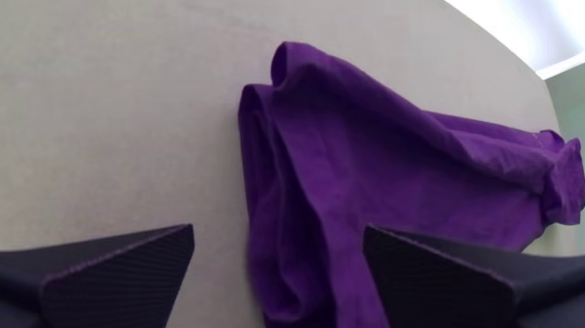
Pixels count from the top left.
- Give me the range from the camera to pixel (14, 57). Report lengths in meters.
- 0.109 meters.
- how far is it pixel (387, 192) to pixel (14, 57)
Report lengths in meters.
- 0.224 meters.
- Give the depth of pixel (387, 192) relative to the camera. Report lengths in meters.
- 0.198 meters.
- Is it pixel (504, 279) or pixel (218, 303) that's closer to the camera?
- Pixel (504, 279).
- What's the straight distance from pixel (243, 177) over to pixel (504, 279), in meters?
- 0.133 meters.
